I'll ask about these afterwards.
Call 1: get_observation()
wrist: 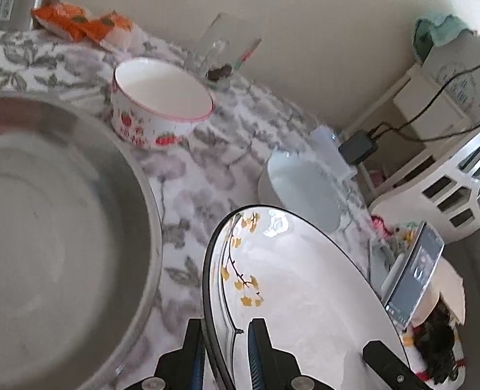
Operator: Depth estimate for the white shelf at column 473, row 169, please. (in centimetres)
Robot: 50.3
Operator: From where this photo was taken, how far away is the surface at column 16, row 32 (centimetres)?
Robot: 31.2
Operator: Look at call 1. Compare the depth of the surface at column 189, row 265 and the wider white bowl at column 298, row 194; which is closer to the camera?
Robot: surface at column 189, row 265
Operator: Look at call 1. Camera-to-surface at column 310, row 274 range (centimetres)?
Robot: 19.9
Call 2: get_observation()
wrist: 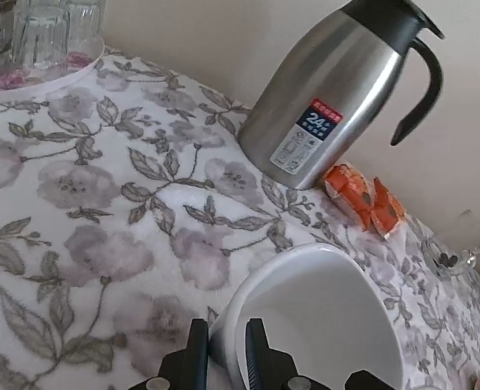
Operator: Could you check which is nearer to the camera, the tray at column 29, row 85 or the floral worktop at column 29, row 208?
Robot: floral worktop
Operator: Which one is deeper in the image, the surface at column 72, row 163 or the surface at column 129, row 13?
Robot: surface at column 129, row 13
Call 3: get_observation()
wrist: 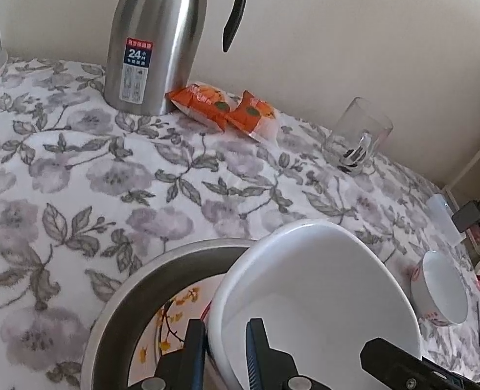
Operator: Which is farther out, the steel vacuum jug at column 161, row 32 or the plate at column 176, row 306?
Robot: steel vacuum jug
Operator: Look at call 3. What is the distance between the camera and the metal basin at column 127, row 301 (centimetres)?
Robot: 17.8
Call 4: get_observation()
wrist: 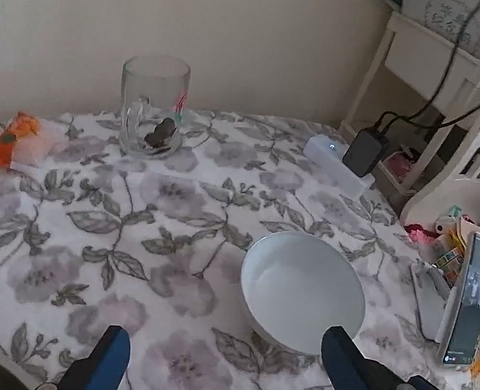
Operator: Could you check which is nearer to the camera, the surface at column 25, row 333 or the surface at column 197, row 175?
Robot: surface at column 25, row 333
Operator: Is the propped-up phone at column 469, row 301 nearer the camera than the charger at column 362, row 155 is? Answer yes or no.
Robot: Yes
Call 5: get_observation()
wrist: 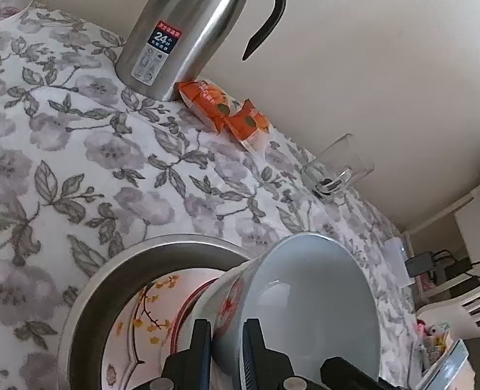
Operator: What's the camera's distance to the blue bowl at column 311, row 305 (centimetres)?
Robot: 16.9
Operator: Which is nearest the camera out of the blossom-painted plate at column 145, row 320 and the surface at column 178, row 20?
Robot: blossom-painted plate at column 145, row 320
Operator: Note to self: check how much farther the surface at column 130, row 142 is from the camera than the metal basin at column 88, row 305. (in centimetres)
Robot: 18.2
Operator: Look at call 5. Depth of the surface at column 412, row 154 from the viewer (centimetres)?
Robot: 63.4
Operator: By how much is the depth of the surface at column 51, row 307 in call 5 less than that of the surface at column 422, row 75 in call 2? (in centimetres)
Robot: 20.4
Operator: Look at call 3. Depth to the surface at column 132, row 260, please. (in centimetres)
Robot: 26.1
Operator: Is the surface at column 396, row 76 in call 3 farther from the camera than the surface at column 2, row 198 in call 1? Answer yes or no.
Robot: Yes
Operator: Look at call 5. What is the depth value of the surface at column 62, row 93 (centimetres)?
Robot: 32.6
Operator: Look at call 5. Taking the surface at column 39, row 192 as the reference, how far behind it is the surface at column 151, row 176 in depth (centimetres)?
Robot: 9.5
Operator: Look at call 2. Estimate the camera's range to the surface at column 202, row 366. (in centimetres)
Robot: 8.3
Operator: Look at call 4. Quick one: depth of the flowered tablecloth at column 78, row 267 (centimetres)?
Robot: 24.3
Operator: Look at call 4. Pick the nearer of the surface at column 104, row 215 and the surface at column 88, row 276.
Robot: surface at column 88, row 276
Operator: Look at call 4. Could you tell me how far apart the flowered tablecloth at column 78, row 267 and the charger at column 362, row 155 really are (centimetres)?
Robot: 38.2
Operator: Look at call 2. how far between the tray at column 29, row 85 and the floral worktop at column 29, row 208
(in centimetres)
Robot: 17.5
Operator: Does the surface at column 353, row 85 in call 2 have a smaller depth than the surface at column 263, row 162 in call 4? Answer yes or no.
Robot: Yes
